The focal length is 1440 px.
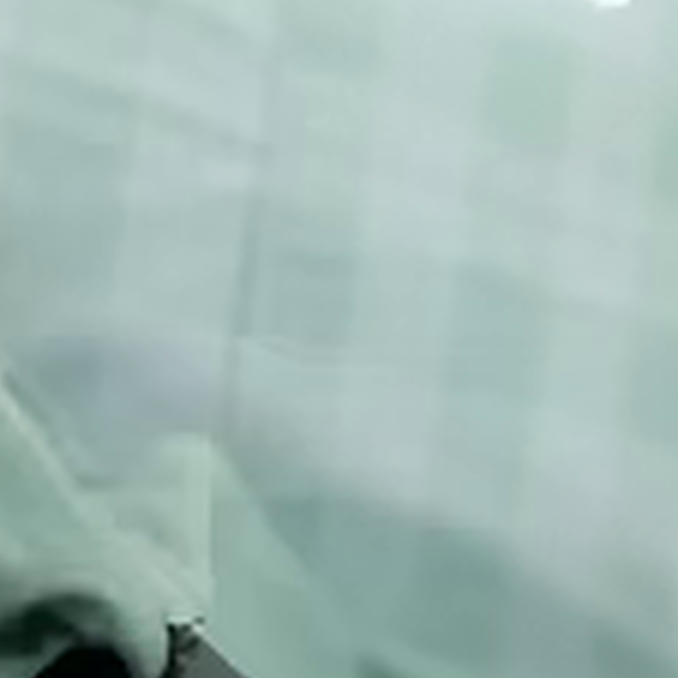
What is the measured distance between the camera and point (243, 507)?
387 mm

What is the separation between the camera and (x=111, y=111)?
373 millimetres

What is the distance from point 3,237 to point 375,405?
12.3 centimetres

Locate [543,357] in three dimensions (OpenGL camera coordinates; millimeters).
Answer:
(63, -6, -461)

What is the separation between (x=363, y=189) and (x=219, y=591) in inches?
4.88

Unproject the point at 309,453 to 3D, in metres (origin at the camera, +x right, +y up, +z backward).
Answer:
(-0.008, -0.032, -0.404)

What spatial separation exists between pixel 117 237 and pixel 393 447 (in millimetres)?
106

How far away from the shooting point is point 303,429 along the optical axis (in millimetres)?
403

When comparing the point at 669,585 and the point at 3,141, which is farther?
the point at 669,585

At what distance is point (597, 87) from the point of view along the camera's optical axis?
0.485m

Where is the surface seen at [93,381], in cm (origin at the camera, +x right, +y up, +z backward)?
(-6.2, -1.0, -36.3)

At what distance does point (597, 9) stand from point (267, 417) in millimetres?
188

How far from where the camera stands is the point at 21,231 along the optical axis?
354mm

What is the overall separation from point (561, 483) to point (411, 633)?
76mm

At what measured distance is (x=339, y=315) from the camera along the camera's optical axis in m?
0.413

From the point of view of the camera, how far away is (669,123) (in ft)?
1.654

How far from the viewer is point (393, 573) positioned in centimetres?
41.9

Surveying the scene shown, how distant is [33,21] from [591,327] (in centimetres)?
20.8

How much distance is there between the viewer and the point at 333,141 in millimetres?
416
